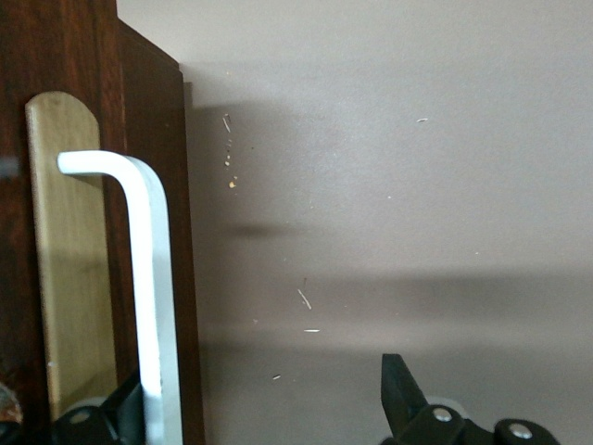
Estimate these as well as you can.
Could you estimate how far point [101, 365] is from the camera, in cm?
13.8 cm
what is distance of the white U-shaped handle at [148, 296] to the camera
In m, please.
0.117 m
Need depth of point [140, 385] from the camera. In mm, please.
124 mm
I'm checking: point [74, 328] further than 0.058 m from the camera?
yes
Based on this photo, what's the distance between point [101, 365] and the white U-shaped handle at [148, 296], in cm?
4.7 cm
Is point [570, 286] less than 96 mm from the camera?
no
